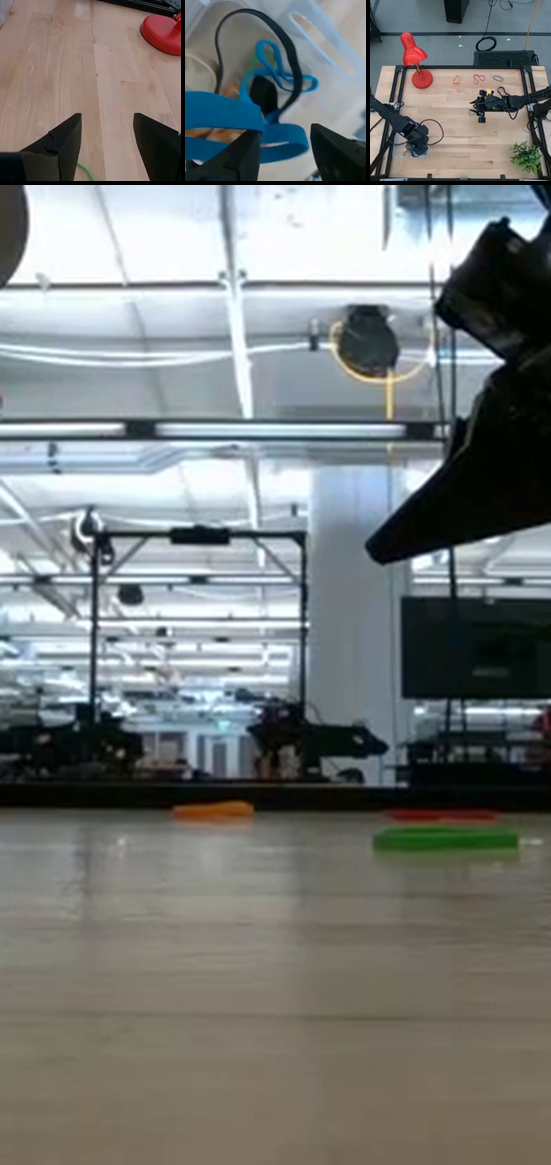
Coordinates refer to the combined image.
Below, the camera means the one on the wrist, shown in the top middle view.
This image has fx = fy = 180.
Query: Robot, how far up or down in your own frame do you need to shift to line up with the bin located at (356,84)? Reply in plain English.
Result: Looking through the wrist camera, the vertical separation between the gripper's forward line and the bin located at (356,84) is 0.1cm up.
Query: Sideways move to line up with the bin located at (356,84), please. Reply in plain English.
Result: Taken left-right from the claw, the bin located at (356,84) is located 8.7cm to the right.
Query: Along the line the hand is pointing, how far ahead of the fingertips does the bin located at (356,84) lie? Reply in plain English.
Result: Projected onto the approach axis, the distance from the fingertips to the bin located at (356,84) comes to 9.7cm.
